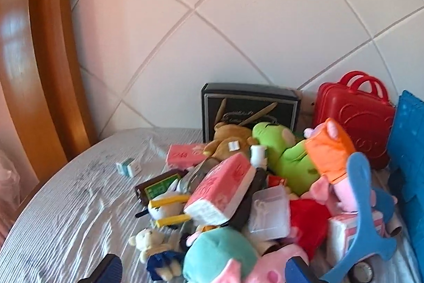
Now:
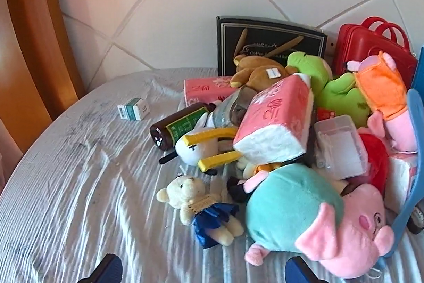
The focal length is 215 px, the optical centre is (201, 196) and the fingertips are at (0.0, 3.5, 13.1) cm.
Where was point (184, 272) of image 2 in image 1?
out of view
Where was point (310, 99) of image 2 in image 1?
[250, 173]
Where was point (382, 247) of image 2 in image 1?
out of view
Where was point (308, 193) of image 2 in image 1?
[220, 251]
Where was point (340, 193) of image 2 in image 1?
[263, 251]
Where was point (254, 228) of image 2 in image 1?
[185, 271]
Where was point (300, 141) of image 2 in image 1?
[223, 212]
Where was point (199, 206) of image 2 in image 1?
[153, 251]
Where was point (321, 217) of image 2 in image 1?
[226, 269]
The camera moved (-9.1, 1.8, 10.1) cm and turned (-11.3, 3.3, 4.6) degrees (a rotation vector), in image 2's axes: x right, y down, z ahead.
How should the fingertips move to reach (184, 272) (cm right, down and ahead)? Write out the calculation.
Same point in image 1: out of view, so can't triangulate
Estimated depth ≈ 23.3 cm
Right of the camera ≈ -1.9 cm
Down from the camera ≈ 8.6 cm
From the fingertips = (right, down, depth) - fingertips = (-1.9, 8.6, 23.3) - (0.0, 3.5, 13.1) = (-1.9, 5.1, 10.2) cm
Would the fingertips close on that exact spot? no
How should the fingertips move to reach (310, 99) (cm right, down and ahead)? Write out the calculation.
Same point in image 1: (250, 173)
Lens distortion: too large to triangulate
Estimated depth ≈ 23.8 cm
Right of the camera ≈ 14.6 cm
Down from the camera ≈ -12.8 cm
From the fingertips = (right, down, depth) - fingertips = (14.6, -12.8, 23.8) - (0.0, 3.5, 13.1) = (14.6, -16.3, 10.7) cm
Would the fingertips close on that exact spot? no
